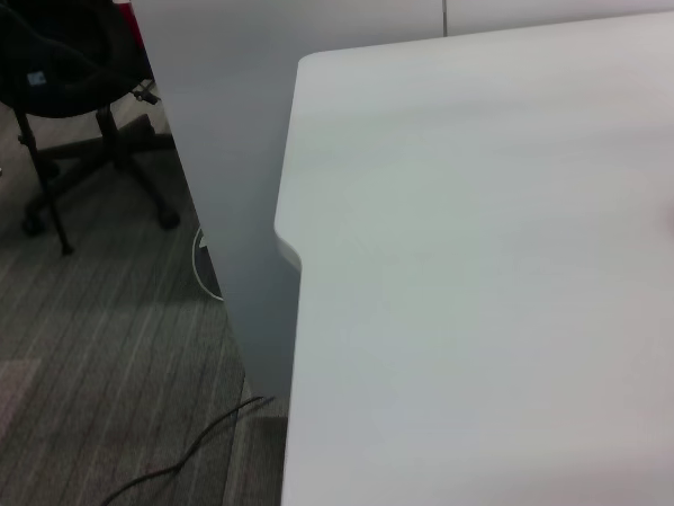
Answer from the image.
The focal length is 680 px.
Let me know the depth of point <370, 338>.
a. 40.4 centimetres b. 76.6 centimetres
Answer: a
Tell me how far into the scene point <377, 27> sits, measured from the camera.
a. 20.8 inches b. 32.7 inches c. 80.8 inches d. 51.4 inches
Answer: b
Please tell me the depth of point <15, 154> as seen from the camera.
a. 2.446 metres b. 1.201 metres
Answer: a
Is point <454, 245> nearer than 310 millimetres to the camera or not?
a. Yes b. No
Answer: b
